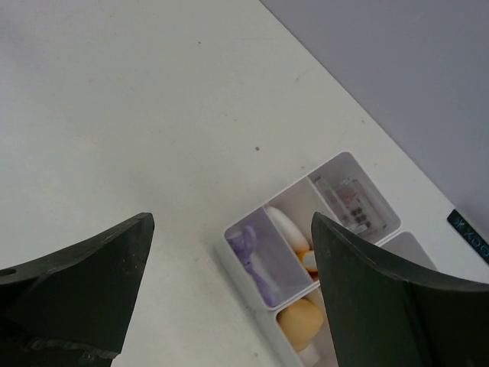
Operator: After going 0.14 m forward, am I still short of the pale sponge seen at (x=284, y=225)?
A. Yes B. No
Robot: B
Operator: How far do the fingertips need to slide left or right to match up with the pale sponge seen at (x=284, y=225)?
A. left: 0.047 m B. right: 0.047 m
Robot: B
